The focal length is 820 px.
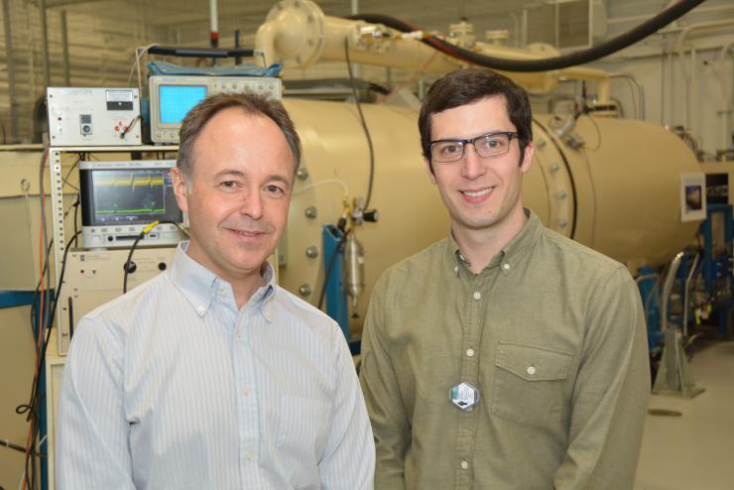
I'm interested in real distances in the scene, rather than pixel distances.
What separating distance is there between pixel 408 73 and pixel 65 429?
578 centimetres

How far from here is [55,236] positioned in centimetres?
268

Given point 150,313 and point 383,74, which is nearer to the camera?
point 150,313

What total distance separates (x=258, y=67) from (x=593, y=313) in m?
1.64

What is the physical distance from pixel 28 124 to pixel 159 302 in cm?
369

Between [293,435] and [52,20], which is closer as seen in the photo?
[293,435]

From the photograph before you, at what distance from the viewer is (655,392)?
5.51 metres

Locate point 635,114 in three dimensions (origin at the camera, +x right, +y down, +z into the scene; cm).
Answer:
(274, -133, 837)

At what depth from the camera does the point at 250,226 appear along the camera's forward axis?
4.62 ft

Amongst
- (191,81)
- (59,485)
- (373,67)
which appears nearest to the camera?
(59,485)

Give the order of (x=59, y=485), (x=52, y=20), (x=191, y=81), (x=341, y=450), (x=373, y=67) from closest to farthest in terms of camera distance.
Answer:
(x=59, y=485) < (x=341, y=450) < (x=191, y=81) < (x=52, y=20) < (x=373, y=67)

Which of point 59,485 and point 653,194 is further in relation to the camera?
point 653,194

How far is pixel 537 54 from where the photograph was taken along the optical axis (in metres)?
5.50

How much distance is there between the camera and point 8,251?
3230mm

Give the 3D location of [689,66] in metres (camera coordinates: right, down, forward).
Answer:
(3.16, -1.74, 8.01)

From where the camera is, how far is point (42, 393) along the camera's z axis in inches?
117

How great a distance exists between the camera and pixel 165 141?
279cm

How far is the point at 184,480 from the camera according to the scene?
131 centimetres

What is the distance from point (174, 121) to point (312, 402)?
1.60 meters

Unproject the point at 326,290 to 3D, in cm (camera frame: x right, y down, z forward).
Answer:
(-16, 18, 332)

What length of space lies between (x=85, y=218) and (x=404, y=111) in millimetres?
1953

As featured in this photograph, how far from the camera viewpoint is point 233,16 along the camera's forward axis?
5918 mm

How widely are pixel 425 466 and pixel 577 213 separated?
331 cm
